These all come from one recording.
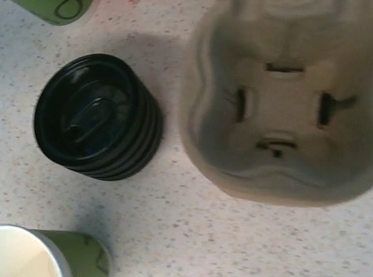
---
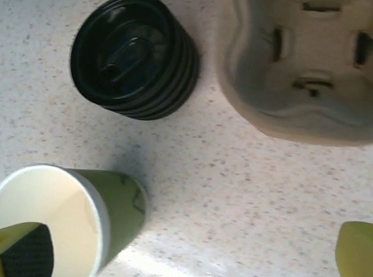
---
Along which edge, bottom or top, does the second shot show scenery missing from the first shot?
Bottom.
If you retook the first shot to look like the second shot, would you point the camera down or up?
Down.
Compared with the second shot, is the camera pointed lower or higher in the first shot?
Higher.
